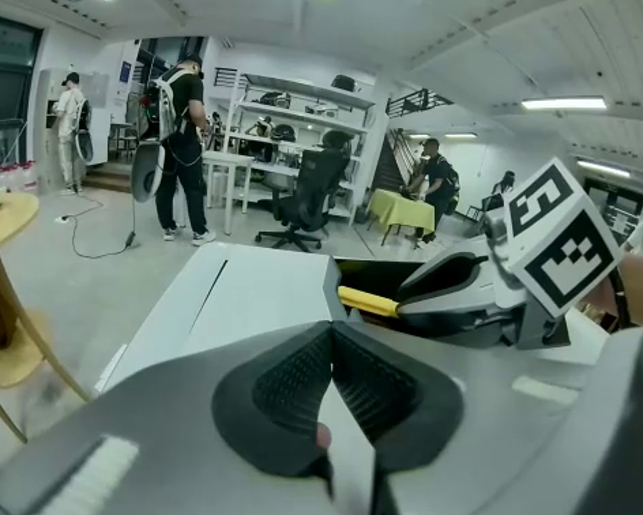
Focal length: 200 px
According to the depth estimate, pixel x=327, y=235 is 8.5 feet from the camera.
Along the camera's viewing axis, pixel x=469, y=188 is 15.2 feet out.
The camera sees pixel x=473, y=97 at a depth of 8.6 feet.
